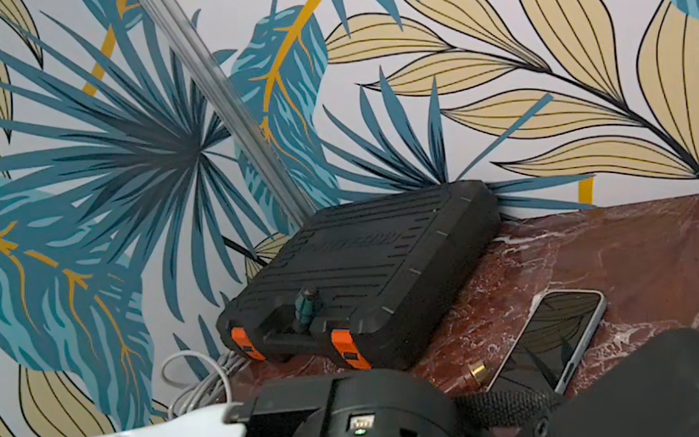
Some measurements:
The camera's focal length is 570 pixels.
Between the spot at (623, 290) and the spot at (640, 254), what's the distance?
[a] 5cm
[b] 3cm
a

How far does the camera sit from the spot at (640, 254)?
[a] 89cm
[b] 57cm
b

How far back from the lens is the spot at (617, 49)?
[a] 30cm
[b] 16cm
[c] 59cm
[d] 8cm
c

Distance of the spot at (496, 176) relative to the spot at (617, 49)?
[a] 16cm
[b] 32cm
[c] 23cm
c

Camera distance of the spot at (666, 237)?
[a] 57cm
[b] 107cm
a

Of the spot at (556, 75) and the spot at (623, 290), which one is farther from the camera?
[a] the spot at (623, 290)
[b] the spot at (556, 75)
b

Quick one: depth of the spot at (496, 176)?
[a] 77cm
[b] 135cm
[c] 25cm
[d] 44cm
a

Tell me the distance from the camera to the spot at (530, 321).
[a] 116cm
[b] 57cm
b

